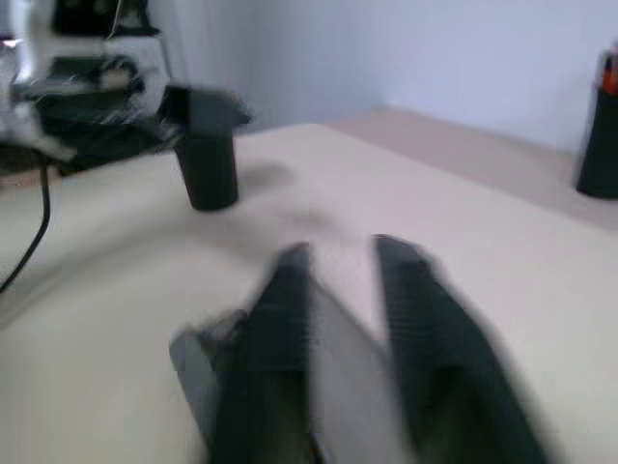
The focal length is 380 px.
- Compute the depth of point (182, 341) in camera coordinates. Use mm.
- Around 252 mm.
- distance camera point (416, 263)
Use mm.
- About 80 mm.
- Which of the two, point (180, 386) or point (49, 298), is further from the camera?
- The farther one is point (49, 298).
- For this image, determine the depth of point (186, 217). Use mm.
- Around 460 mm.
